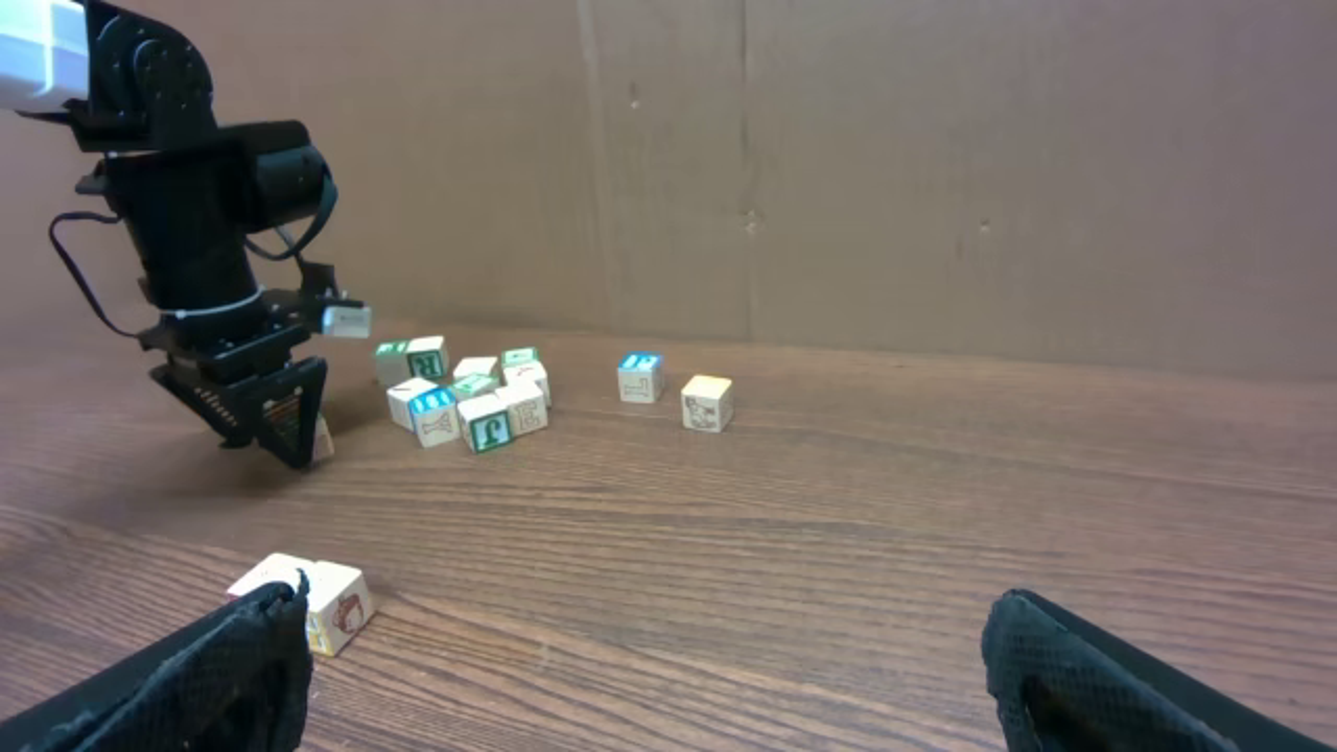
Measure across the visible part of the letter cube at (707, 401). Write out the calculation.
Real size ≈ 4.0 cm
Edges: (707, 377), (707, 431)
Size in the image = 431 - 377 = 54 px
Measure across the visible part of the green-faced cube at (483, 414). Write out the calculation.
Real size ≈ 3.9 cm
Edges: (479, 396), (491, 447)
Size in the image = √((491 - 479)² + (447 - 396)²) = 52 px
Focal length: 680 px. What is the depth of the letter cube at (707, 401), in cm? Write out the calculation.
Distance = focal length × real size / size in the image = 680 × 4.0 / 54 = 50.4 cm
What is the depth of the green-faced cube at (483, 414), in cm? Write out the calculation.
Distance = focal length × real size / size in the image = 680 × 3.9 / 52 = 51.0 cm
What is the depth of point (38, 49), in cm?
32.9
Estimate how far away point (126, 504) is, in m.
0.471
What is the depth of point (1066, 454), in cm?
44.5
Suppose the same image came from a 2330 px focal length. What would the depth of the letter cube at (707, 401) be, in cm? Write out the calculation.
Distance = focal length × real size / size in the image = 2330 × 4.0 / 54 = 172.6 cm
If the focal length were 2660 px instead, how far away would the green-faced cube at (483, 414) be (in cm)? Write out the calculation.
Distance = focal length × real size / size in the image = 2660 × 3.9 / 52 = 199.5 cm
